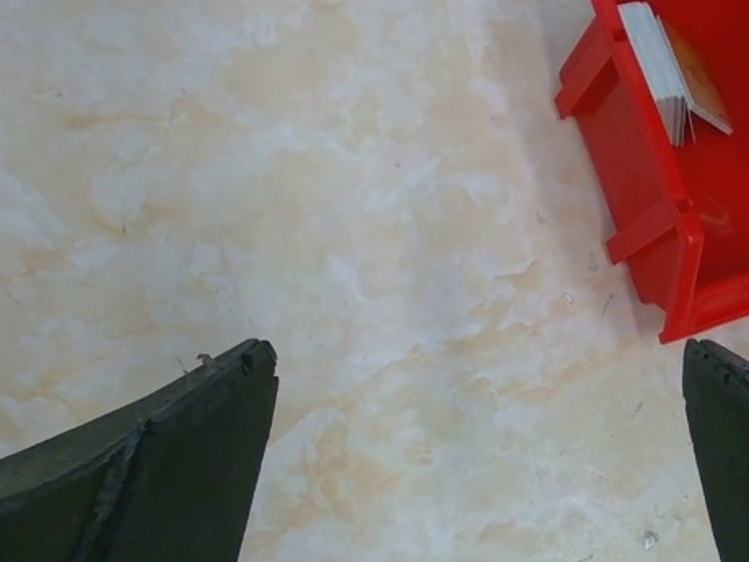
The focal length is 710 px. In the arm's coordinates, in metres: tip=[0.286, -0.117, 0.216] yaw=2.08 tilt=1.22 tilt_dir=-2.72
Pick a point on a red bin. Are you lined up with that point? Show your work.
Red bin: at (746, 206)
Where the gripper would land if lowered vertically: (384, 446)
Offset right in the image ≈ 0.208 m
Offset up in the image ≈ 0.143 m
Image right, in the arm's axes = (cos(yaw), sin(yaw)) = (cos(2.08), sin(2.08)) = (-0.487, 0.873)
Image up, in the arm's axes = (-sin(yaw), cos(yaw)) = (-0.873, -0.487)
Move = offset right × image right + offset up × image up = 0.208 × (-0.487, 0.873) + 0.143 × (-0.873, -0.487) = (-0.226, 0.112) m
Target = tip + move = (0.286, -0.117) + (-0.226, 0.112) = (0.060, -0.005) m
Distance to move = √((-0.226)² + 0.112²) = 0.252 m
Lined up (within 0.02 m)? 0.252 ≥ 0.02, so no
